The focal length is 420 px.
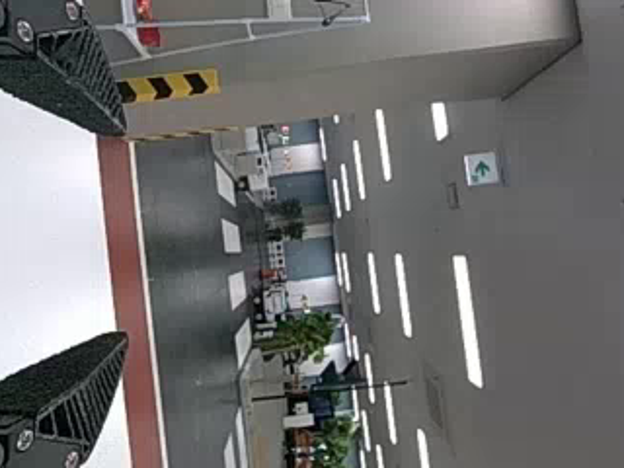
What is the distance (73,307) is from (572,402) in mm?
3073

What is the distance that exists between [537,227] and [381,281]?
17.796ft

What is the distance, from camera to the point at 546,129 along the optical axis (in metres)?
2.61

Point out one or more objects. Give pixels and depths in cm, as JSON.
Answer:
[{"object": "tabletop", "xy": [18, 242], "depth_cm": 44.7}]

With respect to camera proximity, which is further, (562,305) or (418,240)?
(418,240)

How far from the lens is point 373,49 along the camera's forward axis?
2.18m

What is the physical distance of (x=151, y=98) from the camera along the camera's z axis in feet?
7.14

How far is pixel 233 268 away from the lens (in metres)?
7.27

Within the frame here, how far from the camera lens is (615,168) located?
2128 millimetres

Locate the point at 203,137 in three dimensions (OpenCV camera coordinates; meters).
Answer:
(-1.575, -1.401, 6.061)

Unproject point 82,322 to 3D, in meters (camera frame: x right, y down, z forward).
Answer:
(-0.311, 0.121, 0.558)

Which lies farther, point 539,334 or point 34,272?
point 539,334

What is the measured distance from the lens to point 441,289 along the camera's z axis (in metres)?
4.86

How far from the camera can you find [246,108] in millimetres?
2552

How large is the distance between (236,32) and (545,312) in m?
2.61

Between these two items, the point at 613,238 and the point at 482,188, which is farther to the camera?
the point at 482,188

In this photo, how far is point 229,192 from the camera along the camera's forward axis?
7.88m

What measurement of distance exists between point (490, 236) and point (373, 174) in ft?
14.30
